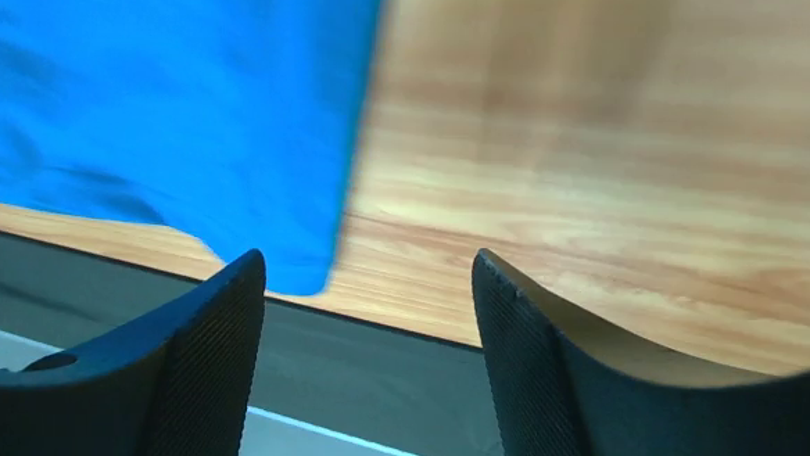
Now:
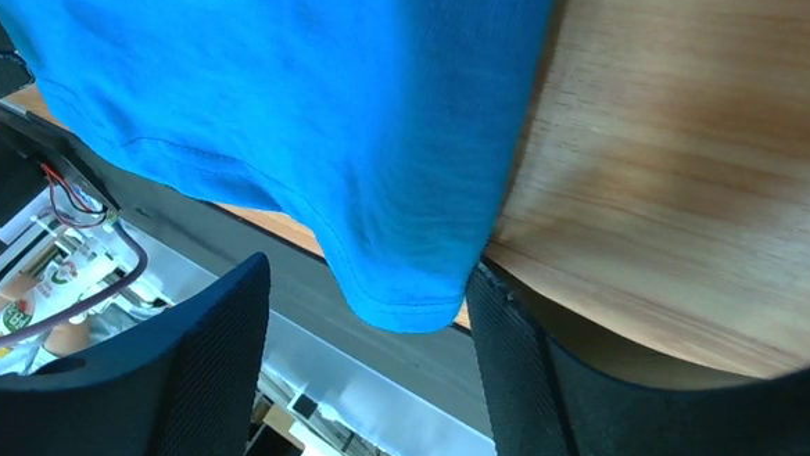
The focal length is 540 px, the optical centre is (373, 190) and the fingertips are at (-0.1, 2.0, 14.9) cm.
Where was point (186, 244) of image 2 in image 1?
[16, 311]
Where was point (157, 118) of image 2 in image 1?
[57, 148]
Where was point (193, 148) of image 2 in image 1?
[93, 174]
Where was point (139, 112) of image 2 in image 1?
[41, 143]
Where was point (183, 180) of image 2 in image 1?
[80, 205]
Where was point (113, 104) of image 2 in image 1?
[16, 136]
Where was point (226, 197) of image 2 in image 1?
[119, 217]
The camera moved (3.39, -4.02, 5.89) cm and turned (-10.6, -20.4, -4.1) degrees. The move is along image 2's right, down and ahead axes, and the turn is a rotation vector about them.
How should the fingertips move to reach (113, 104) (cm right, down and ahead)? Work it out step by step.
In image 1: (16, 136)
Lens distortion: small
Without the rotation = (16, 136) rotated by (10.6, 20.4, 4.1) degrees = (248, 30)
Parallax in x = 248 − 113 = 135 px
Pixels from centre = 248 − 373 = -125 px
Depth = (focal length × move right − pixels from centre × move ahead) ÷ parallax = (540 × 3.39 − (-125) × 5.89) ÷ 135 = (1830.6 − (-736.25)) ÷ 135 = 2566.85 ÷ 135 = 19.0 cm
Right of the camera ≈ -9.3 cm
Down from the camera ≈ -3.1 cm
Offset = (right, down, depth) − fingertips = (-9.3, -3.1, 19.0) − (-0.1, 2.0, 14.9) = (-9.2, -5.1, 4.1) cm
Would closing now pinch that exact spot? no
